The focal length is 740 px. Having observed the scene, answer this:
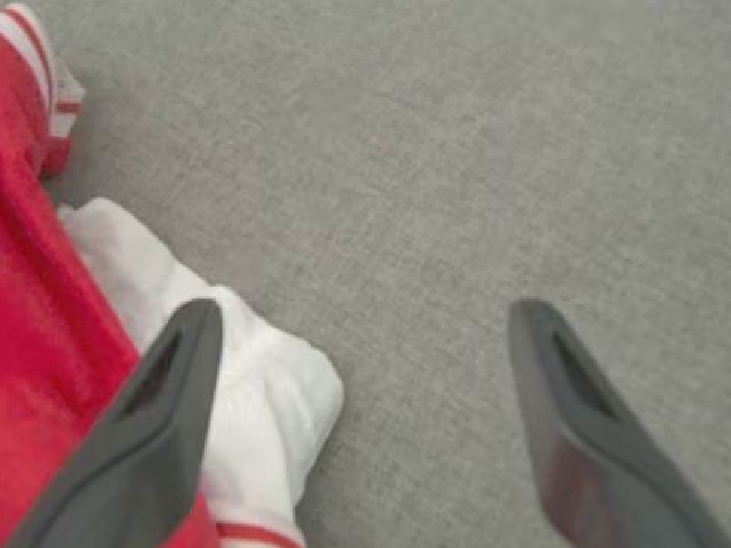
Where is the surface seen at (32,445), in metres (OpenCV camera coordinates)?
(-0.076, 0.039, 0.162)

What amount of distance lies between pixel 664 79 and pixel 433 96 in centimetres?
8.0

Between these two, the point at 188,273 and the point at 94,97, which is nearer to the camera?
the point at 188,273

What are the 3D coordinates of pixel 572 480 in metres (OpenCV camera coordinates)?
(0.023, 0.023, 0.081)

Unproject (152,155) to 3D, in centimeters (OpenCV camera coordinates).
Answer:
(-6.9, -3.9, 23.4)

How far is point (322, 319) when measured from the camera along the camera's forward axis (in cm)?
20.8

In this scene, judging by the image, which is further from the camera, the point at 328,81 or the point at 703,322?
the point at 328,81

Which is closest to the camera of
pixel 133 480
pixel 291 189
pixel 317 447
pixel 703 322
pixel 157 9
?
pixel 133 480

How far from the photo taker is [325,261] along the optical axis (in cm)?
21.6

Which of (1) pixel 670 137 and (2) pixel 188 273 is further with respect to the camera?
(1) pixel 670 137

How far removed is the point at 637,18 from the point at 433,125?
0.302ft

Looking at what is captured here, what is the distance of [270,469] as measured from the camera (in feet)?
0.541

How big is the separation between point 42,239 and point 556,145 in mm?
156

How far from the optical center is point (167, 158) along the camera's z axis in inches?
9.20

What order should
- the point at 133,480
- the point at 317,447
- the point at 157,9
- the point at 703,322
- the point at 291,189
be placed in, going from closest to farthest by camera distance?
the point at 133,480 → the point at 317,447 → the point at 703,322 → the point at 291,189 → the point at 157,9

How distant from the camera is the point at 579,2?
0.876ft

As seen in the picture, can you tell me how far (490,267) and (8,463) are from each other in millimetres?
136

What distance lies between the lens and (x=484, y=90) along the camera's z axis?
0.245 m

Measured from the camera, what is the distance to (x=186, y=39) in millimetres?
257

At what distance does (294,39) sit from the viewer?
25.7cm

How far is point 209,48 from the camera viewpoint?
0.837 ft

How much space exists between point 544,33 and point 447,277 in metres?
0.106
